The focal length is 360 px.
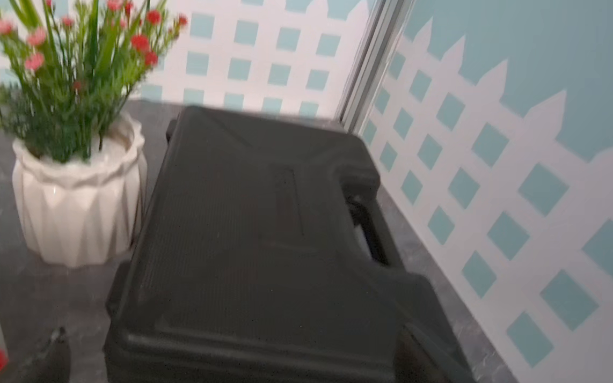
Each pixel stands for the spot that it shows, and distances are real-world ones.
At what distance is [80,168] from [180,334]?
0.118m

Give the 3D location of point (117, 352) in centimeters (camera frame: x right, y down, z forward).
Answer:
(-8.8, 7.0, 16.1)

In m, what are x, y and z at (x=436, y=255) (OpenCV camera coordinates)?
(0.139, 0.064, 0.457)

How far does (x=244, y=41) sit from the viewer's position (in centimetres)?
47.4

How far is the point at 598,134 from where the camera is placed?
0.996 feet

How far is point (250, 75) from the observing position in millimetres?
506

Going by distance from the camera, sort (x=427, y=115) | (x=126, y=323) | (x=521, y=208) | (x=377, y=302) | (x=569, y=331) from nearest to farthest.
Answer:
(x=126, y=323) < (x=377, y=302) < (x=569, y=331) < (x=521, y=208) < (x=427, y=115)

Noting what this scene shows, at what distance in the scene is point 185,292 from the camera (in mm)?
182

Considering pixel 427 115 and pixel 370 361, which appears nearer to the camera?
pixel 370 361

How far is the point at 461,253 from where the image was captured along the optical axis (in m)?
0.423

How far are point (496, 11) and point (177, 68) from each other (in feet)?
1.204

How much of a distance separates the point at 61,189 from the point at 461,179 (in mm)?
380

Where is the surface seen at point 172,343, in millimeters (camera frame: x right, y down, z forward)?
(-63, 65, 165)

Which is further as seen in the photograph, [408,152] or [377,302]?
[408,152]

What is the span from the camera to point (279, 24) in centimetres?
47.7

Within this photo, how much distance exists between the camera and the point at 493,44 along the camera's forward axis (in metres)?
0.379

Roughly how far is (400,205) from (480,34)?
0.685ft

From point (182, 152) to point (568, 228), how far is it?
0.983 feet

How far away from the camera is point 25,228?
221 mm

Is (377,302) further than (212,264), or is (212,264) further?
(377,302)

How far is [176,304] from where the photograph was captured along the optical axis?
0.175 m

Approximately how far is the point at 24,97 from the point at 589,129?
0.382m

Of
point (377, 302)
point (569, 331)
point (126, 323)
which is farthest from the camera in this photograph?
point (569, 331)
